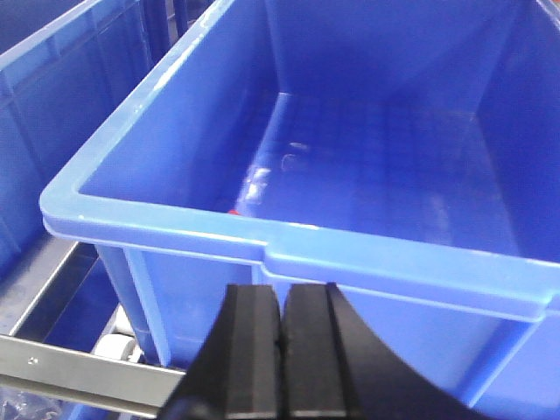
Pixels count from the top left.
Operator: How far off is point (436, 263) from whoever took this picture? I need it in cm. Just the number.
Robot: 19.1
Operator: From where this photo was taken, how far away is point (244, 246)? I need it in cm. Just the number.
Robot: 19.9
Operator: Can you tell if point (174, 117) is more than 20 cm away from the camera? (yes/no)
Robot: yes
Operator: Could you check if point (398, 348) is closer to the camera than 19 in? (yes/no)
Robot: yes
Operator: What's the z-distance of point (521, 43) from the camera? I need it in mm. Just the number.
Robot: 506
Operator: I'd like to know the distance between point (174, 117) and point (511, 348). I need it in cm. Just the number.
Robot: 26.8
